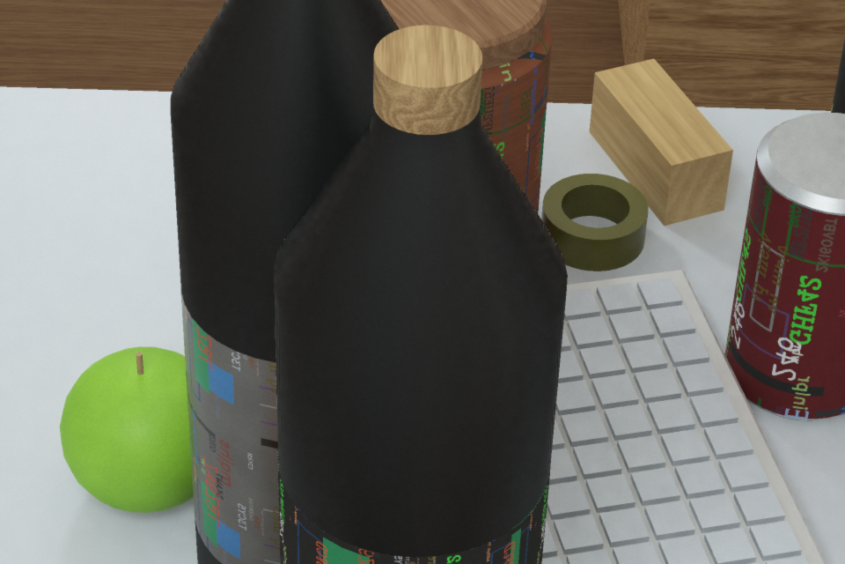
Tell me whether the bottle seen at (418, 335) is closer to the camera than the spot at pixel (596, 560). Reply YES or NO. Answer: YES
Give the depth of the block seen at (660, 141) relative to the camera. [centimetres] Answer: ~103.2 cm
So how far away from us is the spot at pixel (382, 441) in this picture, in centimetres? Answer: ~64.1 cm
